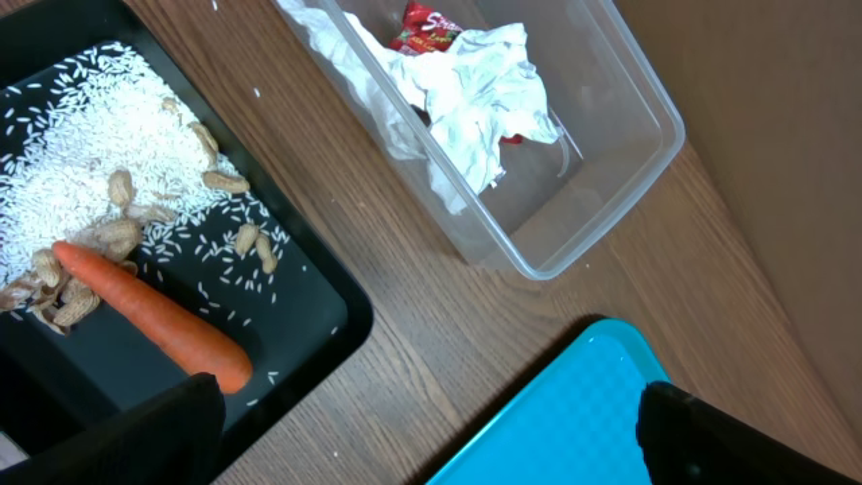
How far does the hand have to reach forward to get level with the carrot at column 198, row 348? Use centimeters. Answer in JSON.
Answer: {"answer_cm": 13.8}
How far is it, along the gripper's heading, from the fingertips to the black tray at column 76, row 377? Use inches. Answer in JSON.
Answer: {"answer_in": 5.1}
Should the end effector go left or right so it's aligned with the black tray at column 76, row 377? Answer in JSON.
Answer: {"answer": "left"}
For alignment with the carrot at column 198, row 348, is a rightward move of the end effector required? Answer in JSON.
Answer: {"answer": false}
